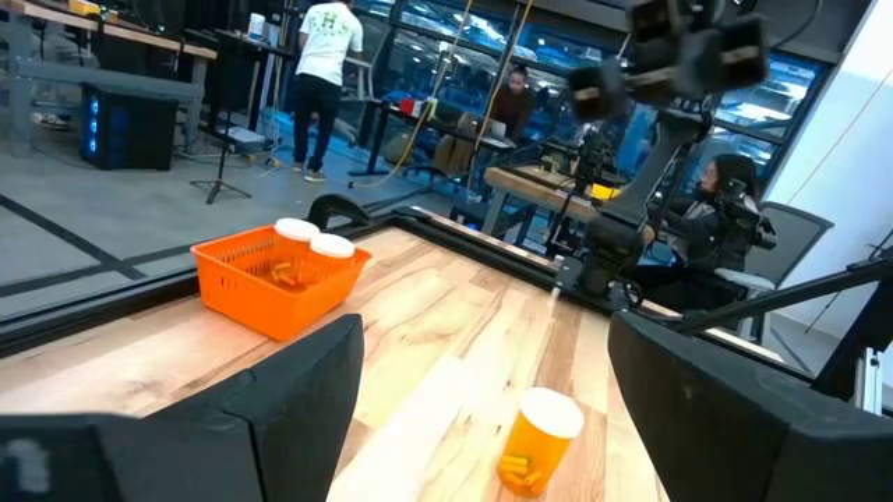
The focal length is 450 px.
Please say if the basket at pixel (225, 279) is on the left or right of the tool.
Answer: left
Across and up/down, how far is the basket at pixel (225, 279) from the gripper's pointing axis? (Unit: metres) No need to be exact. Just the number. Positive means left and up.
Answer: (+0.20, -0.09)
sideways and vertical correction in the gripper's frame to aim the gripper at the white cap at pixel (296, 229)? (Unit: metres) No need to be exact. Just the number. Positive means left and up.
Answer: (+0.17, -0.08)
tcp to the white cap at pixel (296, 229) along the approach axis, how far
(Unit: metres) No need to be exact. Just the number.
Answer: 0.36
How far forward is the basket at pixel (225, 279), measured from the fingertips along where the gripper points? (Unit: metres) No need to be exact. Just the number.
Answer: 0.26
